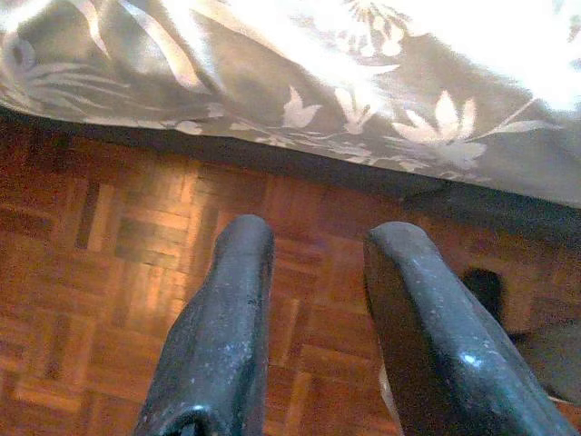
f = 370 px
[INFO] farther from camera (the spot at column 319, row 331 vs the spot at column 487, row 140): the spot at column 319, row 331
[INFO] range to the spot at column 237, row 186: 69.8 centimeters
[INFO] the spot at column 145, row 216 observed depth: 70.8 centimeters
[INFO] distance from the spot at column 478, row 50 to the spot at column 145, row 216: 63.0 centimeters
